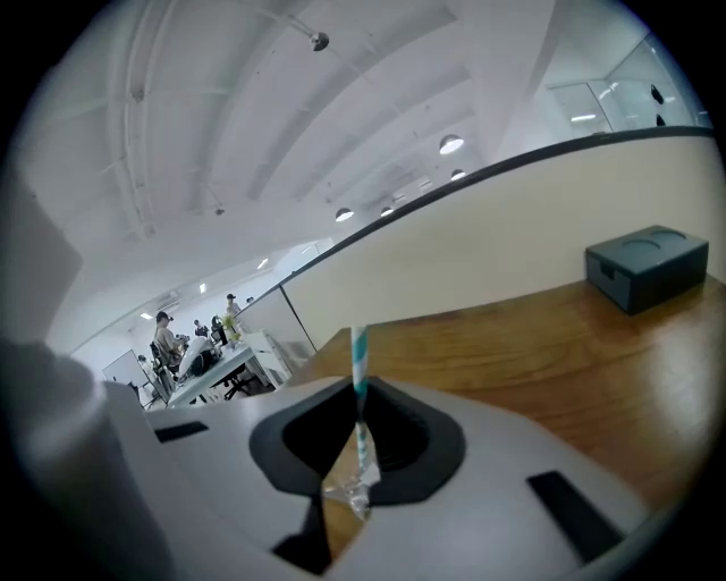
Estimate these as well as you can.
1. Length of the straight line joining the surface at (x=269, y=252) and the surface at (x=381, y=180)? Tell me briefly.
Roughly 4.23 m.
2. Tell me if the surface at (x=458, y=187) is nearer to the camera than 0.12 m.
No.
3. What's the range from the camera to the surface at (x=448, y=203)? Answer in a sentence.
That's 0.32 m.
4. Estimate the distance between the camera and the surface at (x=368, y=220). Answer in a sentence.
It's 6.41 m away.
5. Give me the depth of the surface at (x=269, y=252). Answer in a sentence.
The depth is 4.04 m.
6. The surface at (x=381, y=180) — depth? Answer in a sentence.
The surface at (x=381, y=180) sits about 5.17 m away.
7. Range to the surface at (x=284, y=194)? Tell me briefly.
Maybe 4.09 m.
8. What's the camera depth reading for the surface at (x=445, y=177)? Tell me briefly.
4.69 m.
